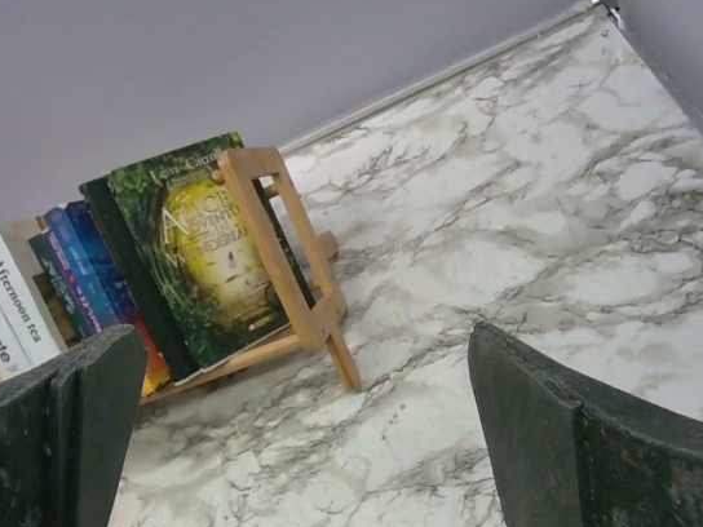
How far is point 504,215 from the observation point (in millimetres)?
639

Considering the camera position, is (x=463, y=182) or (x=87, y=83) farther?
(x=87, y=83)

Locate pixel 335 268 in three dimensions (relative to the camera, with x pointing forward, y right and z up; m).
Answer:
(0.702, -0.021, -0.006)

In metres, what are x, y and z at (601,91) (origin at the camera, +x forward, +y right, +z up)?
(0.670, 0.293, 0.202)

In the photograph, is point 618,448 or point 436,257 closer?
point 618,448

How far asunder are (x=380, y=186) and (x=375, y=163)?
45 mm

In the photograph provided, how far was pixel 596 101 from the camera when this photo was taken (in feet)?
2.186

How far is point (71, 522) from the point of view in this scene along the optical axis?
0.103m

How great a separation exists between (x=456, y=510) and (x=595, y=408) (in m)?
0.462

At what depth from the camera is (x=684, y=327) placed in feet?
1.647

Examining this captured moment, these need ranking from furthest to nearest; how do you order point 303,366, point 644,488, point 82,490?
point 303,366 > point 82,490 > point 644,488

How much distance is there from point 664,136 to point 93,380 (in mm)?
644

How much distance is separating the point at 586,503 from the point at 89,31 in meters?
0.776

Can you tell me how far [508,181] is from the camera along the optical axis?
0.660 meters

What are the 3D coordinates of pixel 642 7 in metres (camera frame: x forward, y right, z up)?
(0.693, 0.353, 0.311)

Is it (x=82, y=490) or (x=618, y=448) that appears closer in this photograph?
(x=618, y=448)

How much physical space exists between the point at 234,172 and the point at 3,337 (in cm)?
30.2

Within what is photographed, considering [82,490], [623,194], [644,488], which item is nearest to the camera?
[644,488]

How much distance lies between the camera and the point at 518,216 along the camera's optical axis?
62.9 centimetres

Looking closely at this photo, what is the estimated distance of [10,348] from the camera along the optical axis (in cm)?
55.4

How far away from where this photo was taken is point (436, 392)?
565 millimetres

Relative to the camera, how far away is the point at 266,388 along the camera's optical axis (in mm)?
652

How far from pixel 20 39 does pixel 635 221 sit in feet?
2.448
